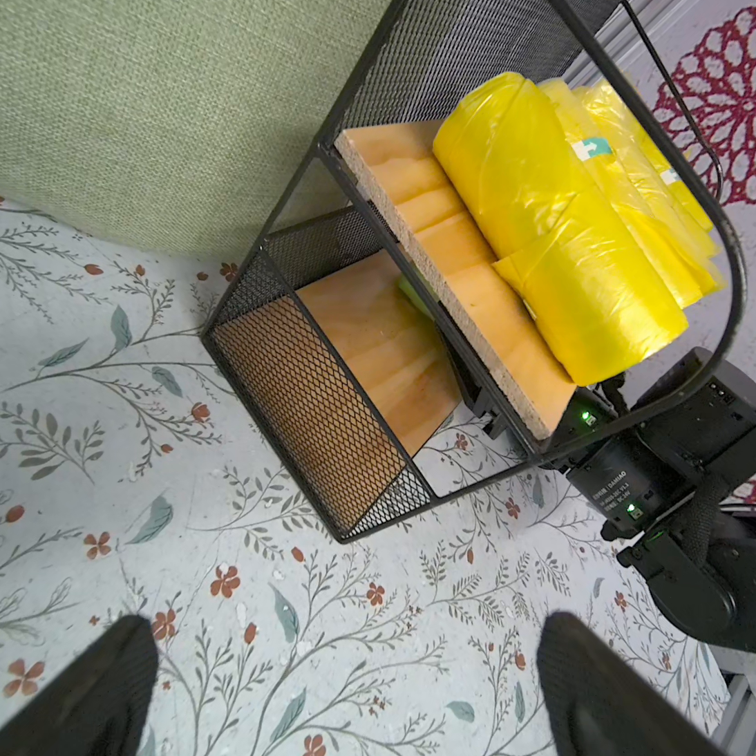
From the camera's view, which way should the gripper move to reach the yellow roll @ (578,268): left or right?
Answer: right
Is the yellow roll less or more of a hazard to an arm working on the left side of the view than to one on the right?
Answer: less
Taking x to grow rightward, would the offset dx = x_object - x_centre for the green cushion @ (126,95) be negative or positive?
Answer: negative
